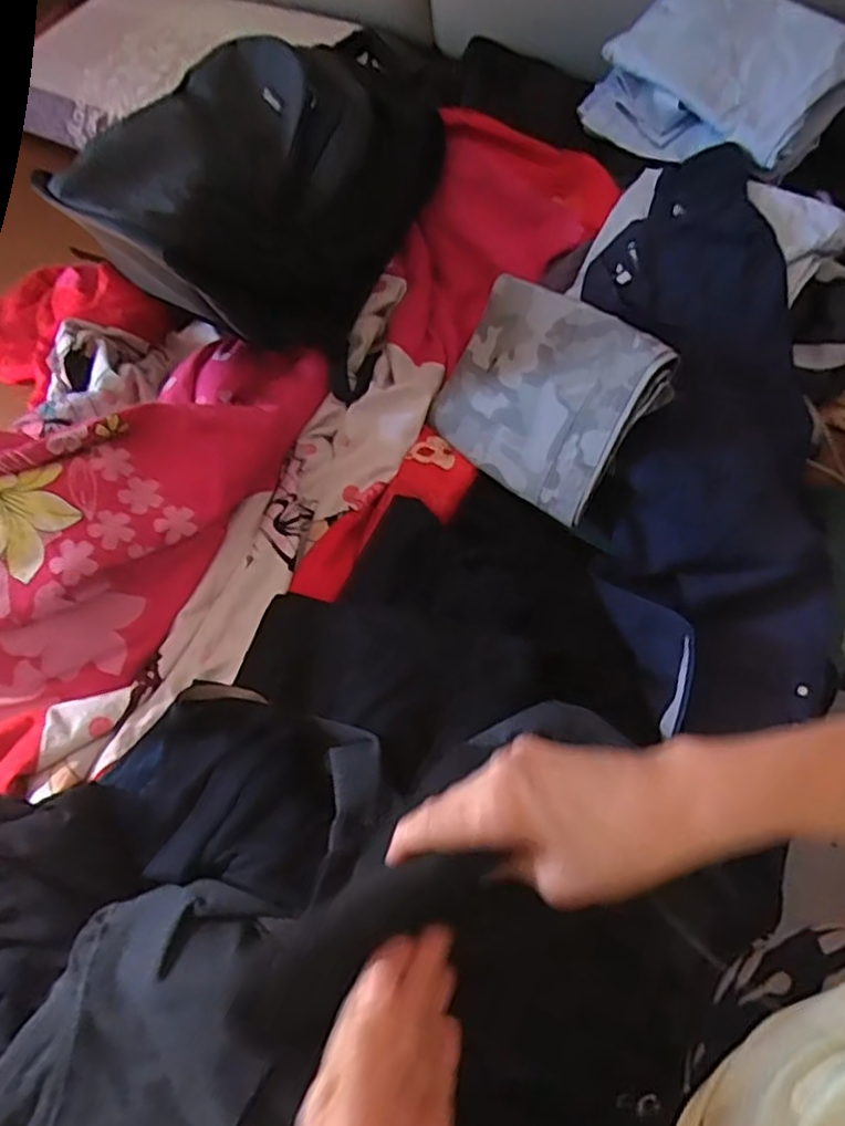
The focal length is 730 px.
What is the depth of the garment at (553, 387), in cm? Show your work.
Edge pixels: (491, 289), (669, 397)
Real size ≈ 23.1 cm
Size in the image = √((669 − 491)² + (397 − 289)²) = 208 px
Depth = focal length × real size / size in the image = 730 × 23.1 / 208 = 81.1 cm
